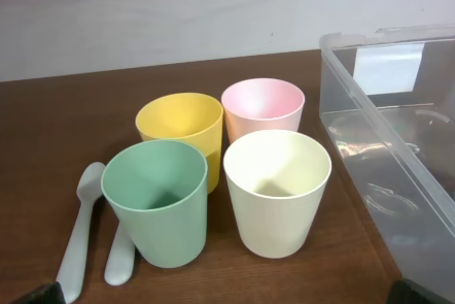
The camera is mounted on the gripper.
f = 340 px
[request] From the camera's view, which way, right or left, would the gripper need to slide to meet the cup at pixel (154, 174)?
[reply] left
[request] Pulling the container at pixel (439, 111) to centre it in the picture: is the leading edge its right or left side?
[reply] left
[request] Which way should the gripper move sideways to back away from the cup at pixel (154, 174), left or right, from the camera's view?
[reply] right
